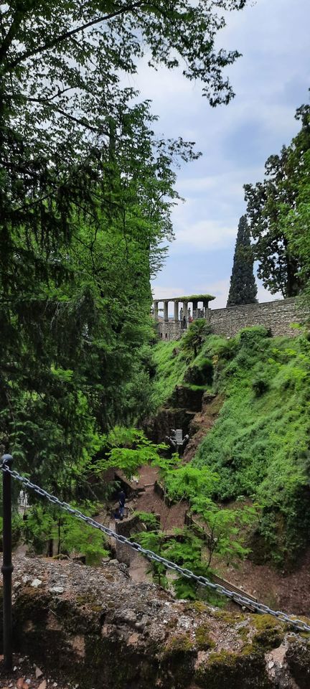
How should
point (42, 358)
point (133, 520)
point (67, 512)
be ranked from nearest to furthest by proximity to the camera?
point (42, 358)
point (67, 512)
point (133, 520)

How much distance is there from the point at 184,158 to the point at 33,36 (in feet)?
10.4

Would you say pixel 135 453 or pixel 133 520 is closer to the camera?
pixel 135 453

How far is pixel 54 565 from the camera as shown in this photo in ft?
10.8

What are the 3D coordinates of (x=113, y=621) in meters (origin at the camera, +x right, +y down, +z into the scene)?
(-0.26, 1.75, 2.40)

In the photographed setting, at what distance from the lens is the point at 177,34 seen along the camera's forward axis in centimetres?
552

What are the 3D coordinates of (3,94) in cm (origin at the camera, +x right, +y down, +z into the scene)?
(-169, -280, 425)

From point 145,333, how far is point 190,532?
832cm

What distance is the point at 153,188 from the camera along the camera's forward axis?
8484 millimetres

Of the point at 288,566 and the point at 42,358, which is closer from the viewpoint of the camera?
the point at 42,358

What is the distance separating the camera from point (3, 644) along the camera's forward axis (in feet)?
8.23

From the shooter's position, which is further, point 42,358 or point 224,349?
point 224,349

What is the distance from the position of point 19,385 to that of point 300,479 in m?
8.27

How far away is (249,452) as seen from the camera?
1332 cm

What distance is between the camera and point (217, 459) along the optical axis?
48.0 ft

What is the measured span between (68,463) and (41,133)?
4911mm

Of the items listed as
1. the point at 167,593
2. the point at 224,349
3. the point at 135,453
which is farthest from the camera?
the point at 224,349

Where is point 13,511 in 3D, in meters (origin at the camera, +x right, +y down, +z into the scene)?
(-2.11, 2.49, 5.66)

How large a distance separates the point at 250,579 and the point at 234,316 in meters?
14.0

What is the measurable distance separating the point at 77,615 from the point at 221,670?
0.95 m

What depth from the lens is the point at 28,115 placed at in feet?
17.0

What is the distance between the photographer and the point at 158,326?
3500 cm

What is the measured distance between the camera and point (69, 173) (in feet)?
15.2
